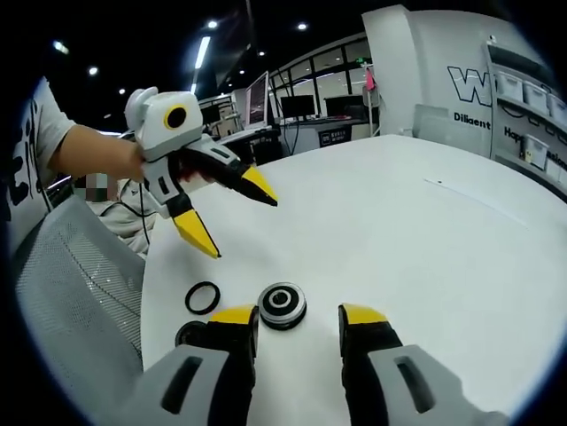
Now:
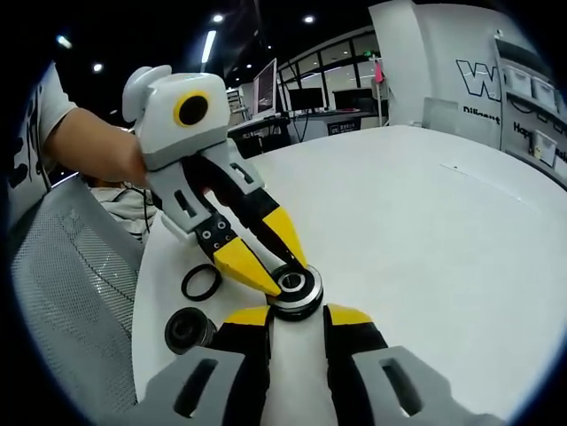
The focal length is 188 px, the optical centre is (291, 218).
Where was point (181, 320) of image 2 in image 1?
[188, 333]
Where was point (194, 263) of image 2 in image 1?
[196, 279]
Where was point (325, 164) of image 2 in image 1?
[315, 180]
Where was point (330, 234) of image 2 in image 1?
[318, 253]
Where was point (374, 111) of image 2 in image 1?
[365, 118]
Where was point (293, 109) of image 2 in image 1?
[285, 117]
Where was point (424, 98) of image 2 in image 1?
[415, 105]
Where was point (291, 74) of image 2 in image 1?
[283, 81]
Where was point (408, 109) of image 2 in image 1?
[399, 116]
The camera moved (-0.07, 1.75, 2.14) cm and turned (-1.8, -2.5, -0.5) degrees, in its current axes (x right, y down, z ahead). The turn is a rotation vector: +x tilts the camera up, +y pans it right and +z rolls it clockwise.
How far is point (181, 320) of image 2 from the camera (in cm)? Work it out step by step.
In image 1: (188, 333)
Lens distortion: too large to triangulate
Depth ≈ 10.4 cm
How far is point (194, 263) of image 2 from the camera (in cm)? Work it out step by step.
In image 1: (196, 279)
Lens distortion: too large to triangulate
Depth ≈ 18.9 cm
